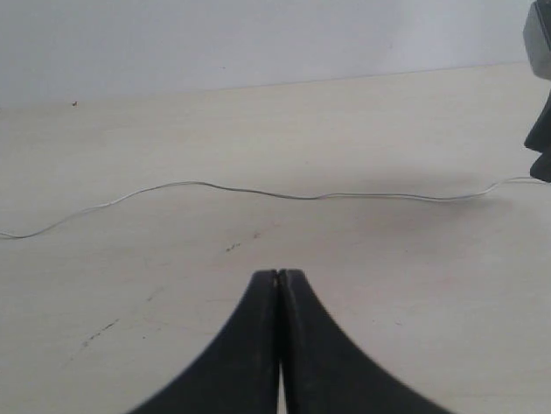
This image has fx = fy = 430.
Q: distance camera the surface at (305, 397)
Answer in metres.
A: 0.064 metres
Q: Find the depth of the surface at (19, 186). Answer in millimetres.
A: 481 millimetres
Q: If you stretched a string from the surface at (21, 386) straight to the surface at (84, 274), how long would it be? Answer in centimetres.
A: 9.8 centimetres
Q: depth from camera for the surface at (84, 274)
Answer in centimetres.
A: 37.1 centimetres
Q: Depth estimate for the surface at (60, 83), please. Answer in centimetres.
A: 63.2 centimetres
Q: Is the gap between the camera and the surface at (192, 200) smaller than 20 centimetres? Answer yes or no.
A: no
